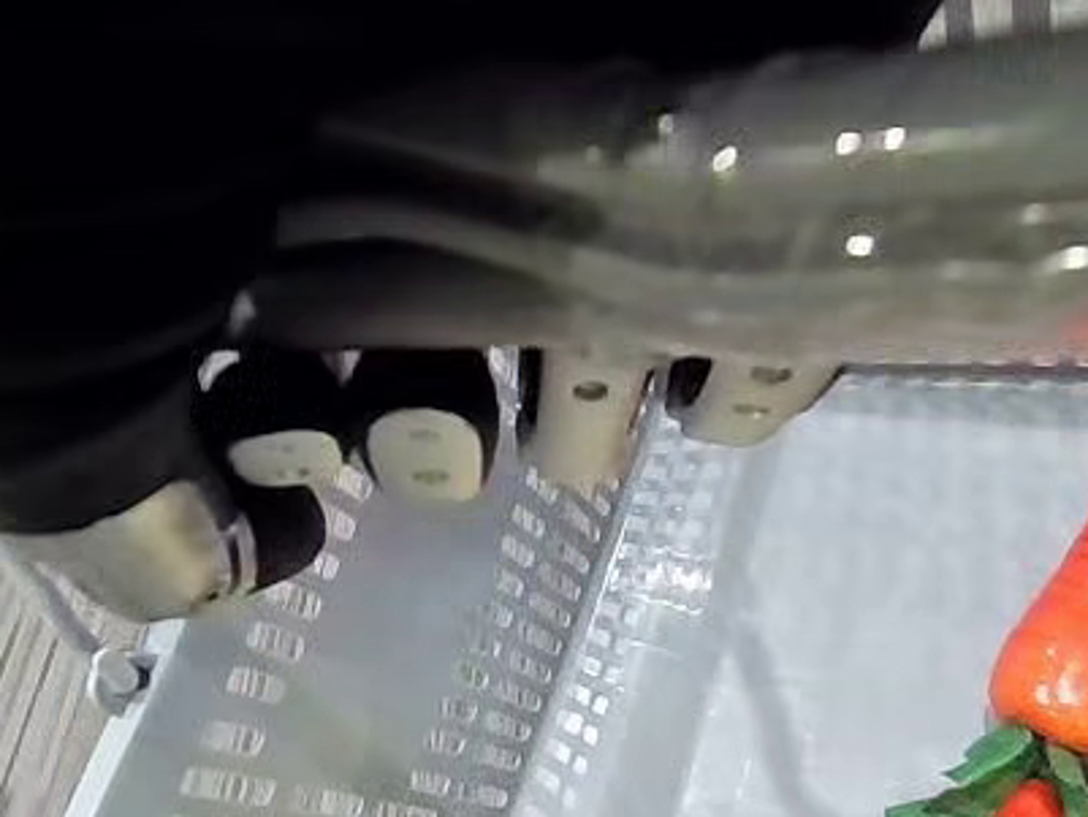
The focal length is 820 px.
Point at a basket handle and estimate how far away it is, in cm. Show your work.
Position in the image: (885, 204)
Edge pixels: (778, 63), (802, 358)
Apparent span = √((802 − 778)² + (358 − 63)²) = 296 px
True span ≈ 2.1 cm
Distance = focal length × true span / apparent span = 820 × 2.1 / 296 = 5.8 cm
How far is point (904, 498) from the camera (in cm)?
31.8
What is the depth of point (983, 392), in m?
0.318
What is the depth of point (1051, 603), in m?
0.256
